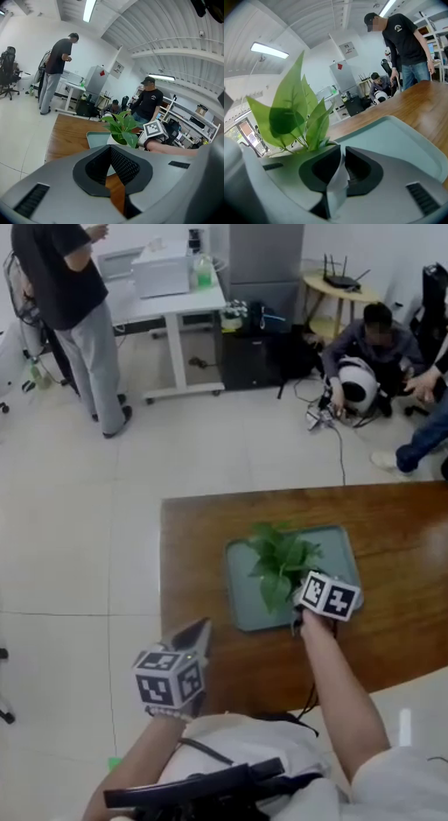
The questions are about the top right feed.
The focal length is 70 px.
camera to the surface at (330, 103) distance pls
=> ~160.7 cm
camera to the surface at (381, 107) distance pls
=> ~27.1 cm
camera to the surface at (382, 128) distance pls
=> ~17.7 cm
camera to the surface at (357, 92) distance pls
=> ~194.3 cm
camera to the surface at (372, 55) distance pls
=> ~172.1 cm
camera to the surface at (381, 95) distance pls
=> ~123.6 cm
